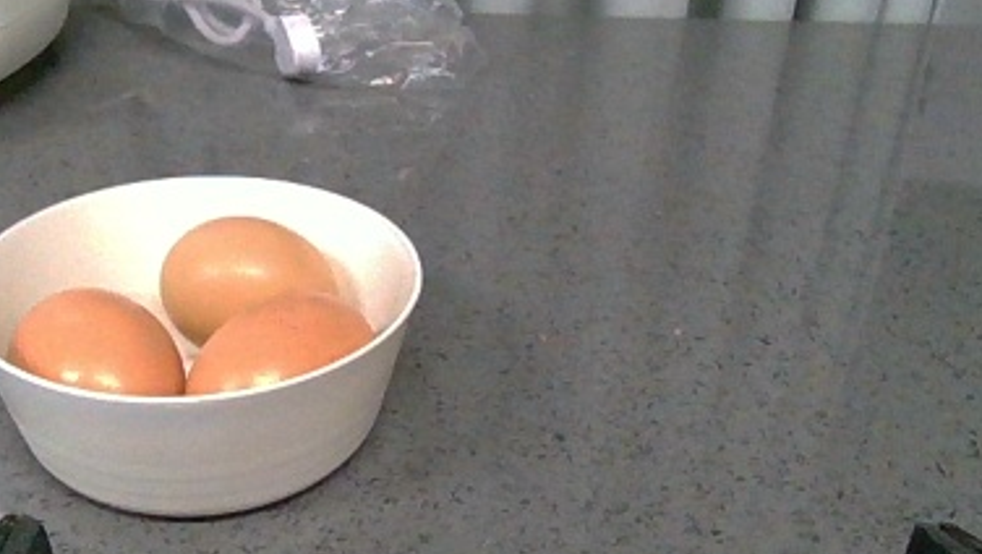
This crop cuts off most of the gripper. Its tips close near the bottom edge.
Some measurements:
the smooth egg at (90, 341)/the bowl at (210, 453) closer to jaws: the bowl
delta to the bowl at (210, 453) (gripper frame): left: 0.045 m, down: 0.075 m, forward: 0.112 m
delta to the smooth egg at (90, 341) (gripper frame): left: 0.078 m, down: 0.063 m, forward: 0.141 m
